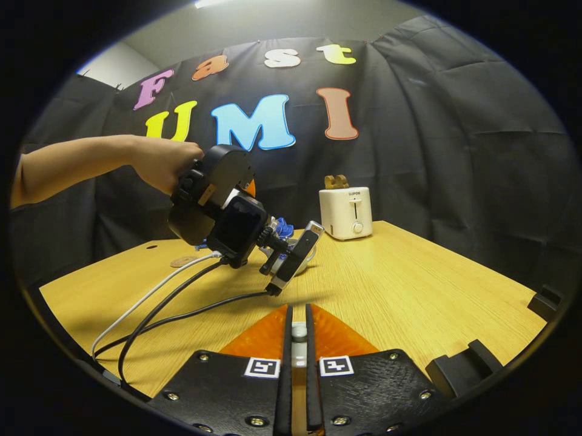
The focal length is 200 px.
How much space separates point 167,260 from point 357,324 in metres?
0.580

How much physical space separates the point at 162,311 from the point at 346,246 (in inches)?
18.16

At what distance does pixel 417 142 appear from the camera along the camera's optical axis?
2.004 ft

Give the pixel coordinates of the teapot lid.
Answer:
[299, 331]

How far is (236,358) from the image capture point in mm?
64

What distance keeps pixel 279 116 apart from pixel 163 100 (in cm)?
71.2

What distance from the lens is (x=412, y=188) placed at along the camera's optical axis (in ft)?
2.180

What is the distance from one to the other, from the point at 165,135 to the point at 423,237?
4.149 feet

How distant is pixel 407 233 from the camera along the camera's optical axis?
0.526 m

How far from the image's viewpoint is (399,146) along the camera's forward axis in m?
0.670

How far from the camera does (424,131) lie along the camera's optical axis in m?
0.572

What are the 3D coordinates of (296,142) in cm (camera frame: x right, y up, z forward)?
(2.2, 35.1, 73.4)

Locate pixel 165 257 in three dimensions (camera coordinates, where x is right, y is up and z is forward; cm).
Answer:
(-43.1, -14.8, 54.7)

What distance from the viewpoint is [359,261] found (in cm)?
38.2

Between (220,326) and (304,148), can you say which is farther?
(304,148)

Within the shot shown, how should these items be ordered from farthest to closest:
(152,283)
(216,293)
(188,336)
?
(152,283), (216,293), (188,336)

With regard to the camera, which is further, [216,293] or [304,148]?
[304,148]

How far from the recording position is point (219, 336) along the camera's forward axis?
0.185 m

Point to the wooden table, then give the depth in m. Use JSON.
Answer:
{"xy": [424, 290], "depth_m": 0.216}
